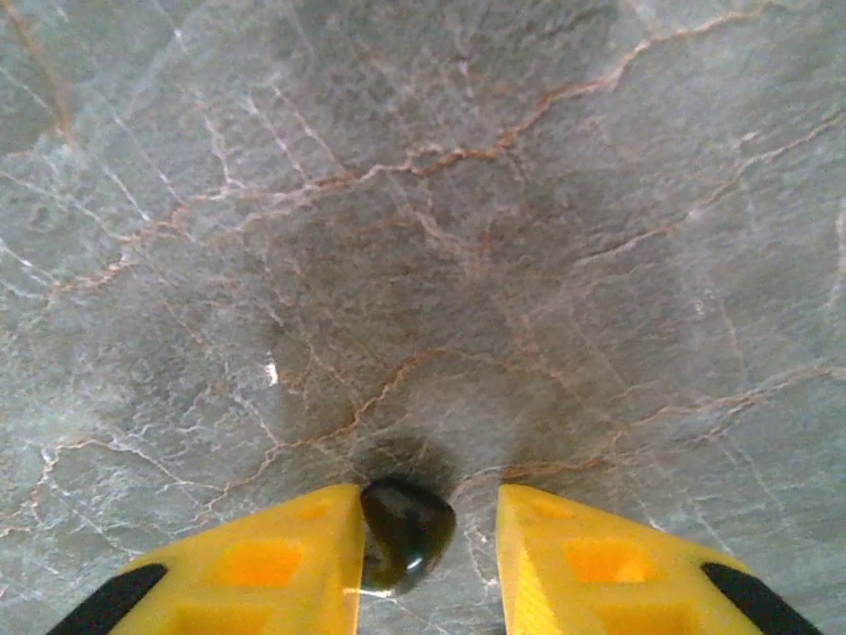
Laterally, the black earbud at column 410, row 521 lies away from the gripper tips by 0.3cm left.
